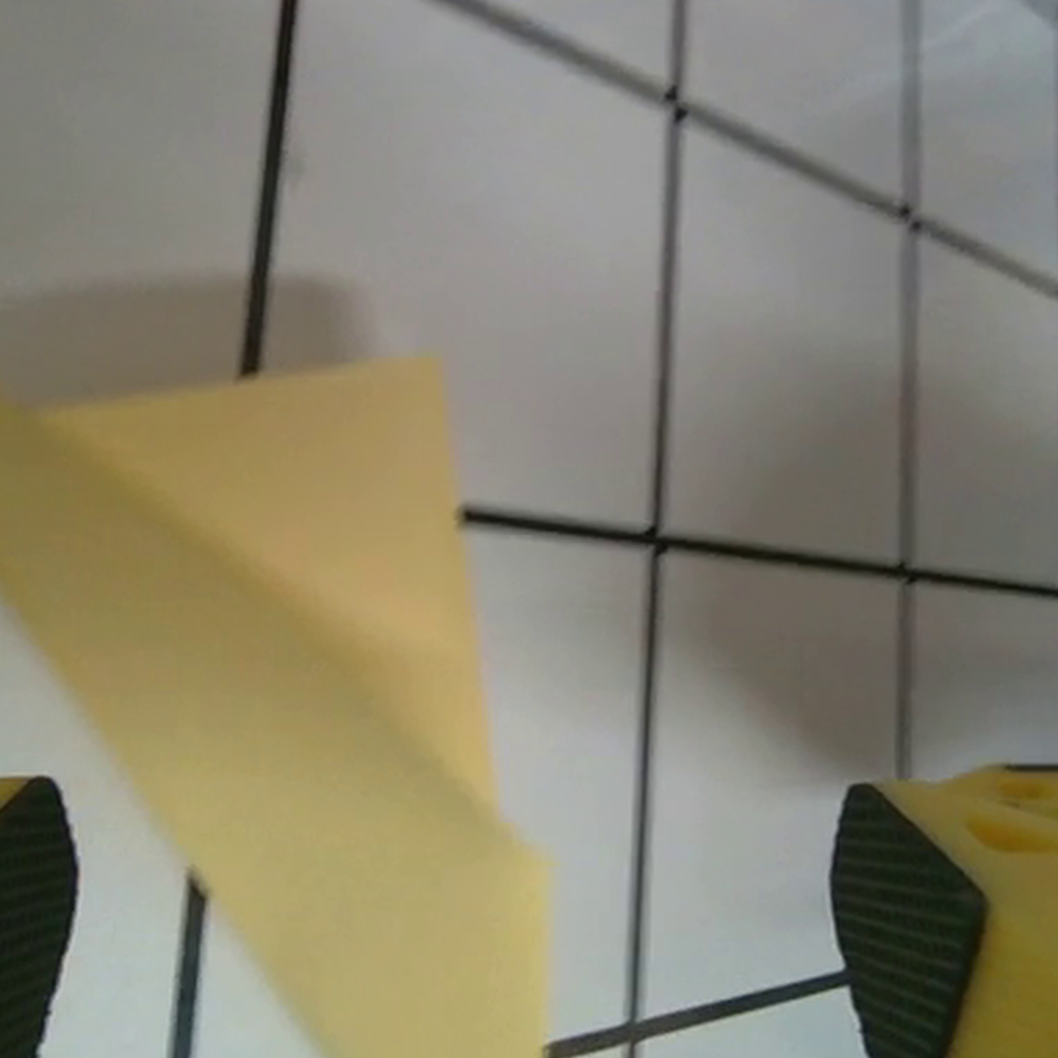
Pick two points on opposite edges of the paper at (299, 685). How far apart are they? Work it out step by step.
Real span ≈ 6.8 cm
Edge pixels: (143, 795), (463, 571)
Span in pixels = sqrt((463 - 143)^2 + (795 - 571)^2) = 391 px
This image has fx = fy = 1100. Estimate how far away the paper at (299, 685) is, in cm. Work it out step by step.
Distance = focal length * real span / span in pixels = 1100 * 6.8 / 391 = 19.1 cm
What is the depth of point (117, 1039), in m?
0.16
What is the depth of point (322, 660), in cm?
18.1
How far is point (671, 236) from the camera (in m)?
0.25
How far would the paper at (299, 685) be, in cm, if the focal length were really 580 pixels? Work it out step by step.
Distance = focal length * real span / span in pixels = 580 * 6.8 / 391 = 10.1 cm
